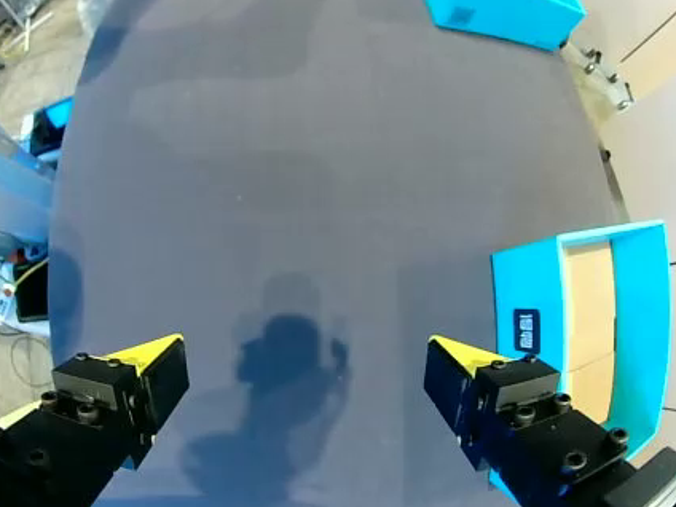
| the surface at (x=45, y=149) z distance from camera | 74.9 centimeters |
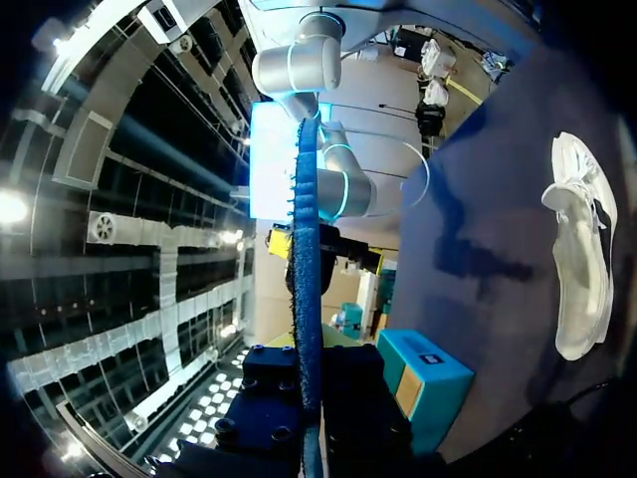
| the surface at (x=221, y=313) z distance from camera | 573.7 centimeters |
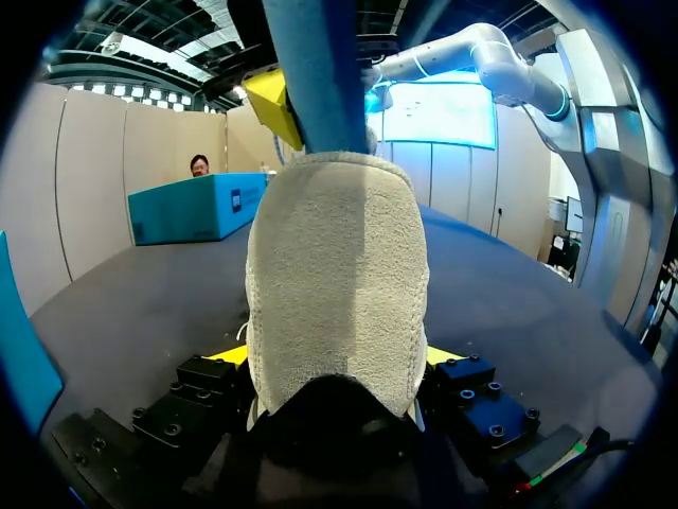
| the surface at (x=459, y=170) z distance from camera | 187.3 centimeters |
